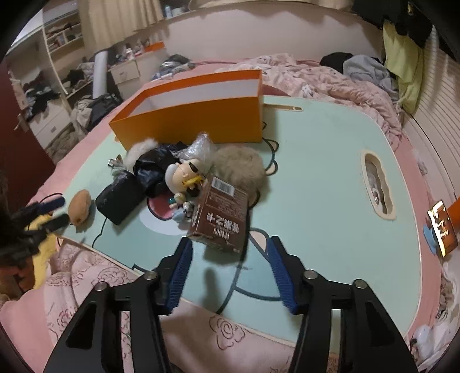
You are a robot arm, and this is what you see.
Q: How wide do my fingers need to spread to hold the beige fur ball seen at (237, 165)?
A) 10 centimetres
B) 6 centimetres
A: B
